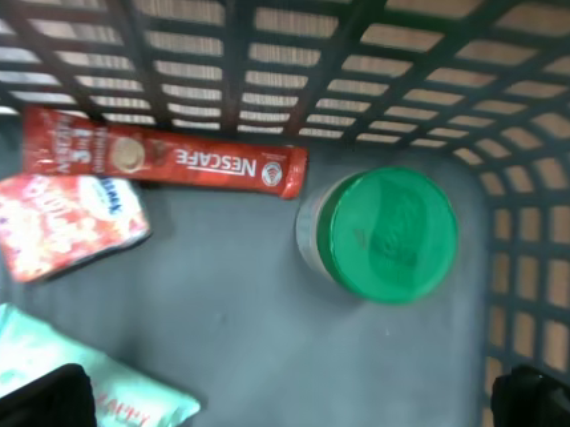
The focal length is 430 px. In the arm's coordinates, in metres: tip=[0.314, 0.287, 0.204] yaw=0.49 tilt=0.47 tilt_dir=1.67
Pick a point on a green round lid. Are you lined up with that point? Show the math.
Green round lid: pixel (385, 232)
Spot straight below the gripper: (243, 281)
Offset right in the picture ≈ 0.061 m
Offset up in the picture ≈ 0.033 m
Picture right, in the arm's axes = (cos(yaw), sin(yaw)) = (cos(0.49), sin(0.49)) = (0.882, 0.471)
Picture up, in the arm's axes = (-sin(yaw), cos(yaw)) = (-0.471, 0.882)
Move = offset right · picture right + offset up · picture up = 0.061 · (0.882, 0.471) + 0.033 · (-0.471, 0.882) = (0.038, 0.058) m
Goal = tip + move = (0.314, 0.287) + (0.038, 0.058) = (0.352, 0.345) m
Distance to move = √(0.038² + 0.058²) = 0.069 m
Lined up (within 0.02 m)? 0.069 ≥ 0.02, so no
